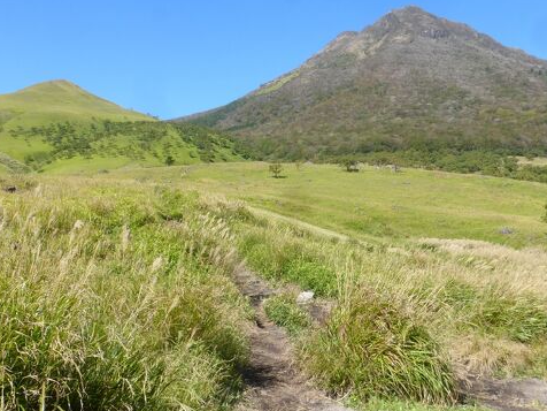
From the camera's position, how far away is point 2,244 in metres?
4.91

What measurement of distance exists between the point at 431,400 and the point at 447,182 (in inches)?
2825

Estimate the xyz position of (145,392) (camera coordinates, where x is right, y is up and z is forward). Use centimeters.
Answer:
(-92, -134, 366)

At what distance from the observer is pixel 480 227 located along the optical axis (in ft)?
148

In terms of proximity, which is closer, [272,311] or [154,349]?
[154,349]

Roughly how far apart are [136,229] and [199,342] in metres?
5.99

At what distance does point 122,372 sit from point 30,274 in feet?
3.34

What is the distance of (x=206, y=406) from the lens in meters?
4.68

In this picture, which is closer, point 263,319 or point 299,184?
point 263,319

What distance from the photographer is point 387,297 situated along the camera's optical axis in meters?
6.30

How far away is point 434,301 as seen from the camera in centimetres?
747

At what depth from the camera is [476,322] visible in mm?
8586

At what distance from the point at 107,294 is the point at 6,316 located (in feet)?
5.22

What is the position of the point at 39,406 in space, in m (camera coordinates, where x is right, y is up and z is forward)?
(-1.45, -1.25, 3.18)

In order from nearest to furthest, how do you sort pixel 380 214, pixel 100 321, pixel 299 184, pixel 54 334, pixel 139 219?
1. pixel 54 334
2. pixel 100 321
3. pixel 139 219
4. pixel 380 214
5. pixel 299 184

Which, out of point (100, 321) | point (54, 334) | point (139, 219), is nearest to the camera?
point (54, 334)

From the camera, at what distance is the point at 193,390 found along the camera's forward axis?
4.43 metres

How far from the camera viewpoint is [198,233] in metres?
10.3

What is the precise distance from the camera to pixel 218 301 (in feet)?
24.7

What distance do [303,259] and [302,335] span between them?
18.5 ft

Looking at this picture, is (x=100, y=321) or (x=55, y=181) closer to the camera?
(x=100, y=321)

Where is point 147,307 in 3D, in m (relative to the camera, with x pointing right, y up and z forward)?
(-1.31, -1.07, 5.25)

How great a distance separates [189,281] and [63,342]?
3.60 meters
